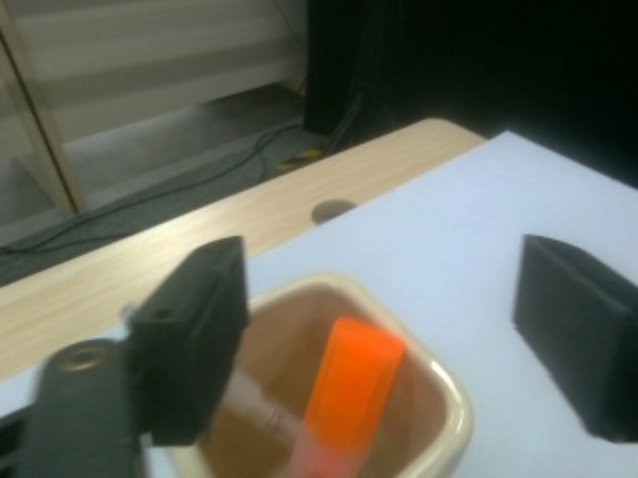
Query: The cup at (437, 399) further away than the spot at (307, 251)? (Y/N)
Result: N.
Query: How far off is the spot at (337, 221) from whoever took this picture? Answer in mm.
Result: 357
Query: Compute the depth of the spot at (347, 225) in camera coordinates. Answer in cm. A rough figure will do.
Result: 35
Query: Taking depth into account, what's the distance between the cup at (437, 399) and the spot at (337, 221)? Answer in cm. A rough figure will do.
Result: 24
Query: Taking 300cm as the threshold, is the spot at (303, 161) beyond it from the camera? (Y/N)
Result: N.
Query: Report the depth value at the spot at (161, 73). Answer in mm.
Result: 1356
